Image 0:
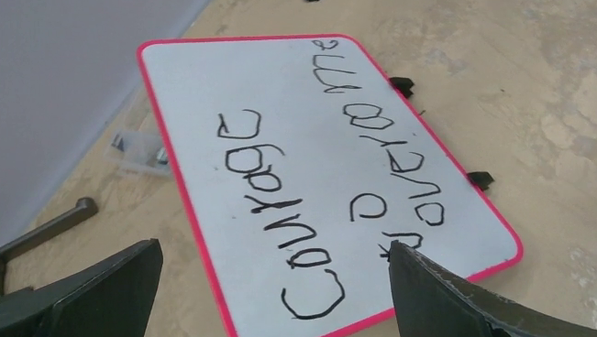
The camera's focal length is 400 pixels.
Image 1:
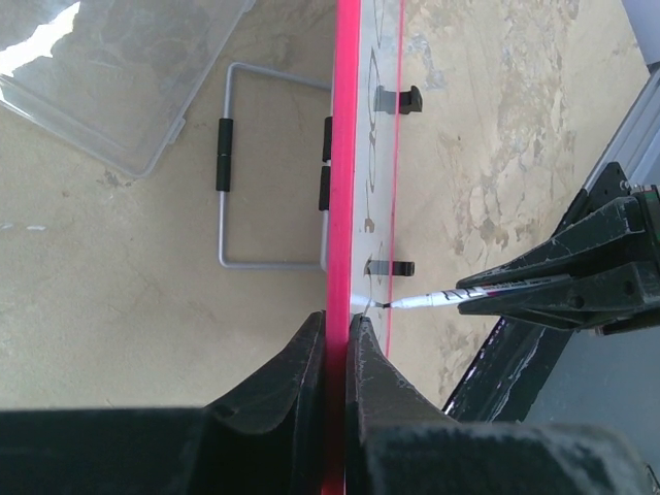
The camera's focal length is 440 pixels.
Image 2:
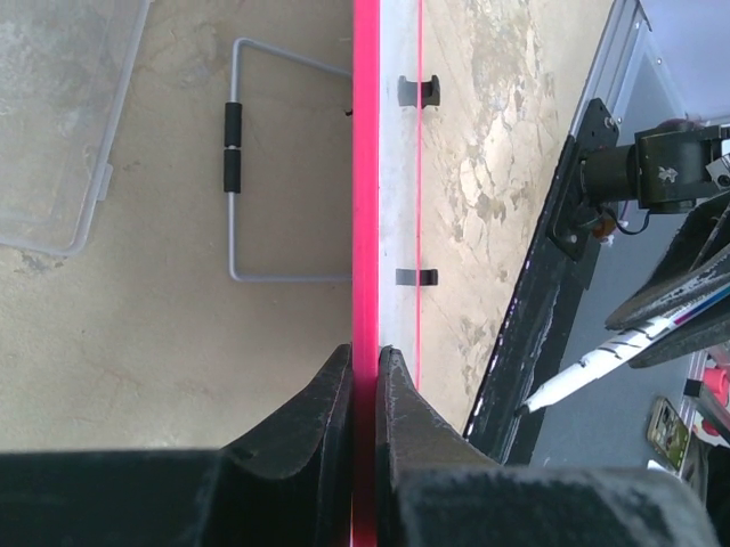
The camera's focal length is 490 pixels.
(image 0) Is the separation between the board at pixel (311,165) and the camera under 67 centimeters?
Yes.
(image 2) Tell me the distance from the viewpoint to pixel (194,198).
30.2 centimeters.
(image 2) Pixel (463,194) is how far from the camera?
45.4 centimeters.
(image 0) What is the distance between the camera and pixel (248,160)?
34.5 centimeters.
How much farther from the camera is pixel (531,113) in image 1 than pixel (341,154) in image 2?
13.5 centimeters.
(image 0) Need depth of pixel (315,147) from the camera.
37.6 centimeters.
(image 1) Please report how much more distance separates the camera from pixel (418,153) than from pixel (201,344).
8.8 centimeters.
